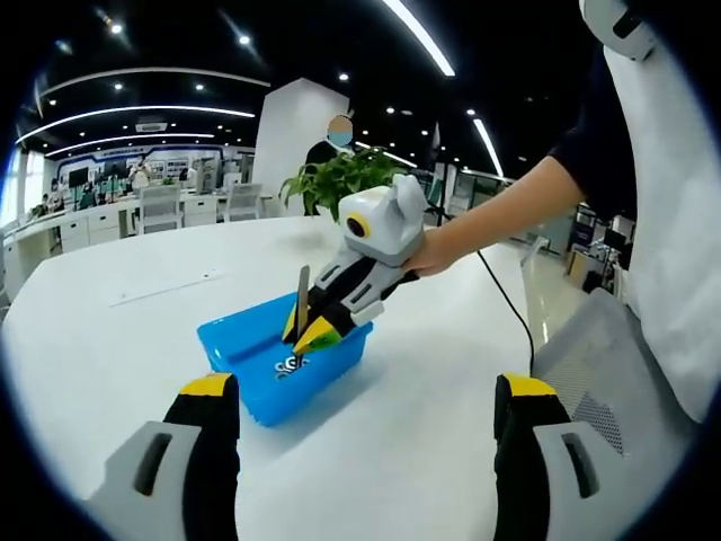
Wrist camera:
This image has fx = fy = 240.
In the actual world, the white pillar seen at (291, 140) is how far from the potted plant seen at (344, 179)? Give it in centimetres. It comes to 277.8 centimetres.
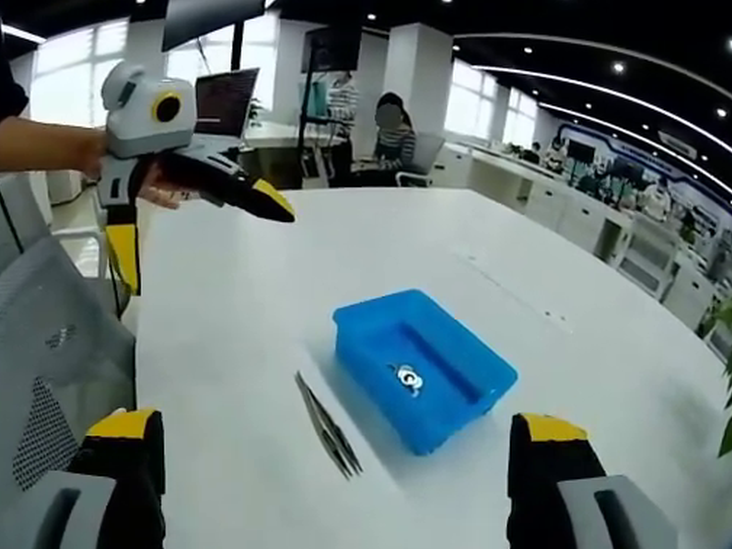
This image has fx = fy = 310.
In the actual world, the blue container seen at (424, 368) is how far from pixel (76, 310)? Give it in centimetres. It comes to 38.3 centimetres.
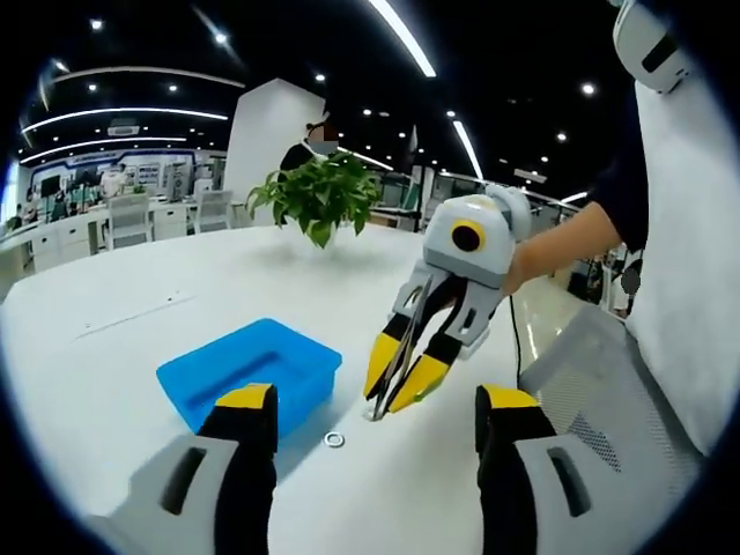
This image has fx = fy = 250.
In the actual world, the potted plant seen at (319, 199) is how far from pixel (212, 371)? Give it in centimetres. It comes to 46.6 centimetres.
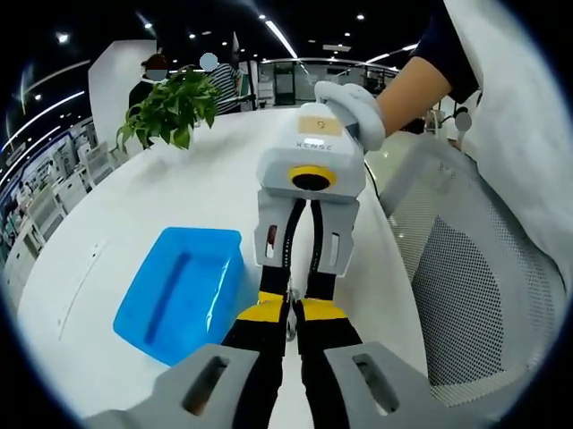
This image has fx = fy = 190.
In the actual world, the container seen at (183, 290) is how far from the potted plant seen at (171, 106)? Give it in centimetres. It comes to 48.6 centimetres.
